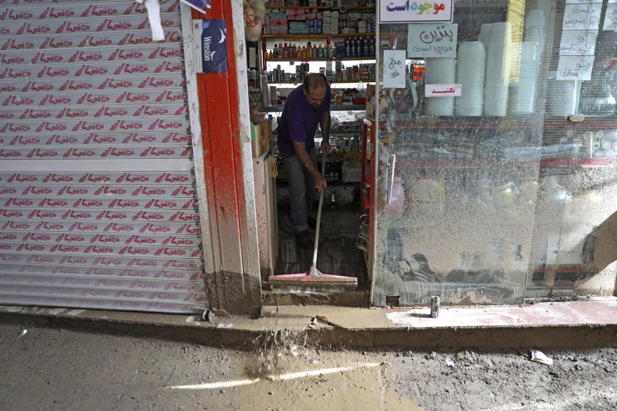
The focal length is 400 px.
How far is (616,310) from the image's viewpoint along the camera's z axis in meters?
3.34

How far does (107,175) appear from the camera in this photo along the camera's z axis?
3312mm

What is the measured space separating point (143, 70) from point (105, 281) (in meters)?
1.84

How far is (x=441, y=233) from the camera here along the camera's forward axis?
3.35 metres

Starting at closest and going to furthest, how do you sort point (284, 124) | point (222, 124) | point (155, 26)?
point (155, 26) < point (222, 124) < point (284, 124)

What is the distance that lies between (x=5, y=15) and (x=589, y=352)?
537 cm

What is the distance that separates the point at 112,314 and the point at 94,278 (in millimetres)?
354

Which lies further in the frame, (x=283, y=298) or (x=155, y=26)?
(x=283, y=298)

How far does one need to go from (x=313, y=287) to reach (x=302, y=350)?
21.6 inches

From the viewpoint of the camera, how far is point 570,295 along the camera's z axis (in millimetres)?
3533

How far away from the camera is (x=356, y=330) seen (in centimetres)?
323

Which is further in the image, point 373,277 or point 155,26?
point 373,277

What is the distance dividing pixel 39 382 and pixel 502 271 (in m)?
3.77

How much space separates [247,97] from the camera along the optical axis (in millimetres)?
3029

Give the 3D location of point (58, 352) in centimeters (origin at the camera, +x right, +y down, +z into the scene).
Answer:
(-207, 122, 332)

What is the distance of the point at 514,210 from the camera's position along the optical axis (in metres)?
3.29

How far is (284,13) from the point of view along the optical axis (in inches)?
282

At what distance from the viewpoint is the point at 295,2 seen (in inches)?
279

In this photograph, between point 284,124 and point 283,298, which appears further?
point 284,124

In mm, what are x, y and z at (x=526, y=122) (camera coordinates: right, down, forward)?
(1692, -642, 3115)

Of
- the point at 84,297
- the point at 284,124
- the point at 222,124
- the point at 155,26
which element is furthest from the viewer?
the point at 284,124

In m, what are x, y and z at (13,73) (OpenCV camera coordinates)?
(-2.39, -1.07, 3.25)

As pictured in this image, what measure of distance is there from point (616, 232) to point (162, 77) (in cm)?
394
